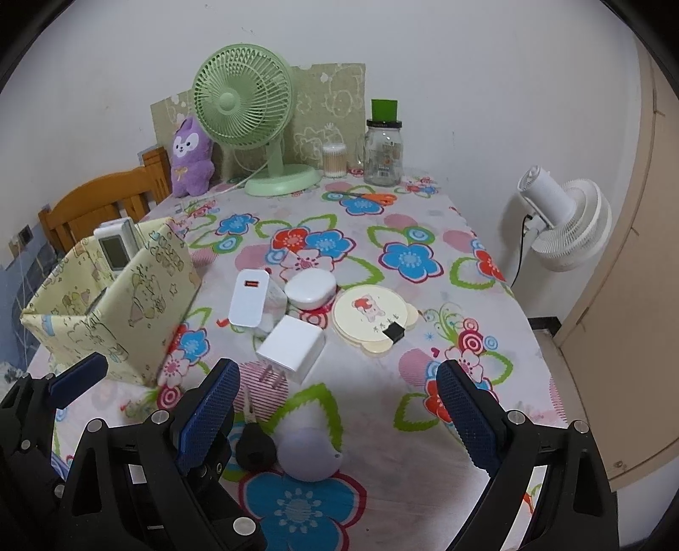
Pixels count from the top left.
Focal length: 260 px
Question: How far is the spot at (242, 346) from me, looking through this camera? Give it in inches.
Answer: 9.1 inches

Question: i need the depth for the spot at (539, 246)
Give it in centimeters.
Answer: 53.2 centimeters

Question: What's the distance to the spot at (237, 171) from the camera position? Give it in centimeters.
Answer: 62.6 centimeters

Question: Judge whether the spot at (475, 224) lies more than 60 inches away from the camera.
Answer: no

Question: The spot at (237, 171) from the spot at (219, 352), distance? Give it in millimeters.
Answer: 579 millimeters

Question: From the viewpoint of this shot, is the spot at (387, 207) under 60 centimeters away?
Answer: yes

